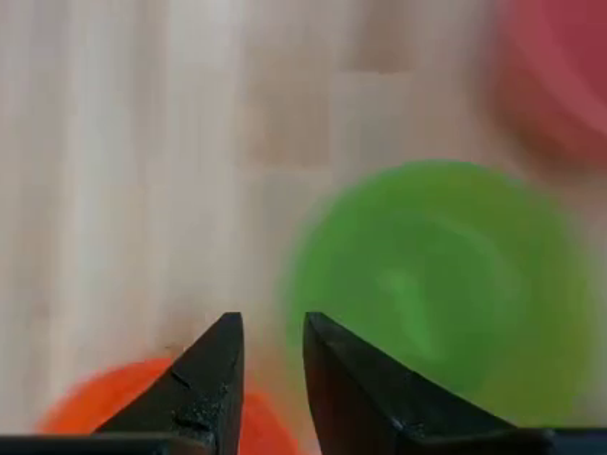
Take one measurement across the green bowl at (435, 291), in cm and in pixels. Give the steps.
Physical size ≈ 13.5 cm
Opposite edges: (312, 227), (596, 328)
Apparent size = √((596 - 312)² + (328 - 227)²) = 301 px
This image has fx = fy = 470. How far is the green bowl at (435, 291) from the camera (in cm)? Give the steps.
Distance = focal length × physical size / apparent size = 470 × 13.5 / 301 = 21.1 cm
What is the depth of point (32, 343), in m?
0.236
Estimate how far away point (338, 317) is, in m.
0.222
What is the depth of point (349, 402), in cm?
7.8
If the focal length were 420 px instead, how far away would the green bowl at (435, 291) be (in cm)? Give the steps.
Distance = focal length × physical size / apparent size = 420 × 13.5 / 301 = 18.8 cm
